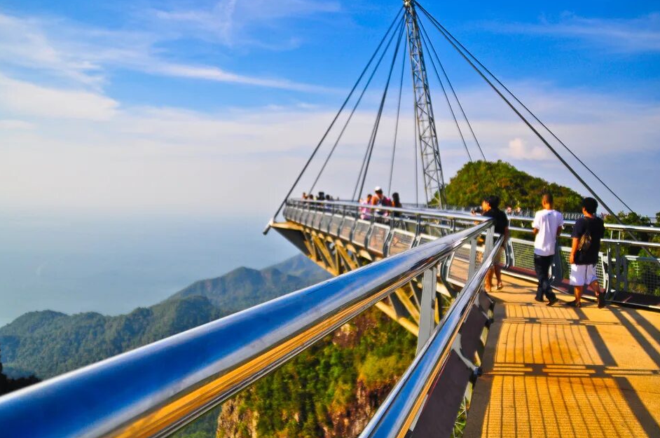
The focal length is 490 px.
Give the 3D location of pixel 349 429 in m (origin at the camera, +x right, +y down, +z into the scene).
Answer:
(0.50, 5.30, 12.32)

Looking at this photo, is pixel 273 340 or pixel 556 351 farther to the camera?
pixel 556 351

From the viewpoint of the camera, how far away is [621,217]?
18395 millimetres

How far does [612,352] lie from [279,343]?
5107 mm

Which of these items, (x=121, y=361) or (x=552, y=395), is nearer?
(x=121, y=361)

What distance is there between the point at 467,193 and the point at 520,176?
15.7 feet

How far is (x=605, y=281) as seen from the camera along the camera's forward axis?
8199mm

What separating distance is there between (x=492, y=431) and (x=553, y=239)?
568 centimetres

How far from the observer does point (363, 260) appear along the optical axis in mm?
19499

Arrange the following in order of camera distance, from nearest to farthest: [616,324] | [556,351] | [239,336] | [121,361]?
[121,361], [239,336], [556,351], [616,324]

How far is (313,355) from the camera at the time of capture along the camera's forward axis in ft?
6.85

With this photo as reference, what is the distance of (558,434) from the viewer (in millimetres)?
2986

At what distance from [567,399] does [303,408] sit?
1.98 meters

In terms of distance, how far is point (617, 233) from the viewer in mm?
9532

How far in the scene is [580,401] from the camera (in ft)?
11.6

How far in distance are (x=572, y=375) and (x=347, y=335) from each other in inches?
399

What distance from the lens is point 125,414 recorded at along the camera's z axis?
1.52 ft

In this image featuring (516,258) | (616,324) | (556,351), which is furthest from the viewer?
(516,258)

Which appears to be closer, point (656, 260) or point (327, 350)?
point (327, 350)

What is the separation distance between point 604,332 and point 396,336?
484 inches

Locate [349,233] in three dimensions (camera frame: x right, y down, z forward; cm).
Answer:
(71, 55, 1799)

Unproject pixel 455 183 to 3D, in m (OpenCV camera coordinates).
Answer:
(12.53, -3.57, 48.96)

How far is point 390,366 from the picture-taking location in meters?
11.5
